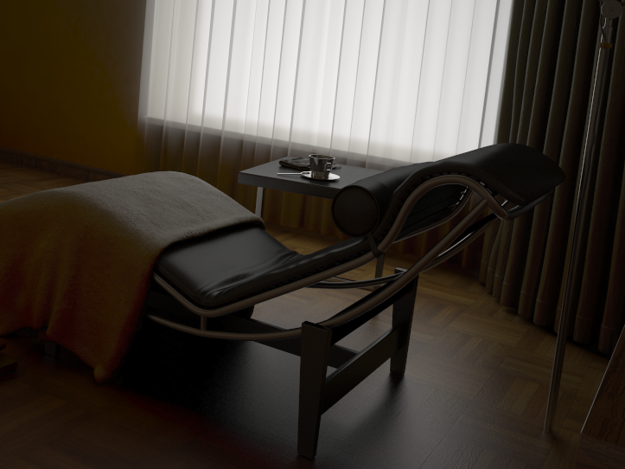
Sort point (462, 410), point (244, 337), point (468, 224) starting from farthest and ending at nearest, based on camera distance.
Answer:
point (462, 410) → point (244, 337) → point (468, 224)

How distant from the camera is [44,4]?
15.6 feet

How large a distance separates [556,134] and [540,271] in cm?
55

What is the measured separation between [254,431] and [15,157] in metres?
3.69

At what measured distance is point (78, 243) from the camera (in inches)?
88.6

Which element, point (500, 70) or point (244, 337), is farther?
point (500, 70)

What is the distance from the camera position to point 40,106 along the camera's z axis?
16.1 ft

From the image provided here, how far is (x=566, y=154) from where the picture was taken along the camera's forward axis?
9.48ft

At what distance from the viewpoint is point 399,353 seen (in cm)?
251

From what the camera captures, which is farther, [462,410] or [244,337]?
[462,410]

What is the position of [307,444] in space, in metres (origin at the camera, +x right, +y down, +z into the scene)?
(-0.01, 0.52, 1.99)

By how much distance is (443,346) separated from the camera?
9.18ft

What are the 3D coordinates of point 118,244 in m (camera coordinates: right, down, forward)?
(-0.55, 0.03, 2.19)

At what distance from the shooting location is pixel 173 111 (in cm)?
427

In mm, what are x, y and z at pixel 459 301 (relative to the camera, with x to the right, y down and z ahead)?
(617, 276, 3294)

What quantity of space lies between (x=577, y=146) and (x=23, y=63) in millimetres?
3654

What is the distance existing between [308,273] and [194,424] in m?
0.53

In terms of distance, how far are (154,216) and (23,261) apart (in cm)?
45

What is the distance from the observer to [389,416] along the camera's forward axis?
7.40 feet

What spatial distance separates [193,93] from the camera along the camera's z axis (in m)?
4.19

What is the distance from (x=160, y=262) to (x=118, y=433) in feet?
1.51

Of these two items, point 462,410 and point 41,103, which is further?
point 41,103

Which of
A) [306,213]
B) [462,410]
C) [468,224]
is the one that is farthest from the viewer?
[306,213]
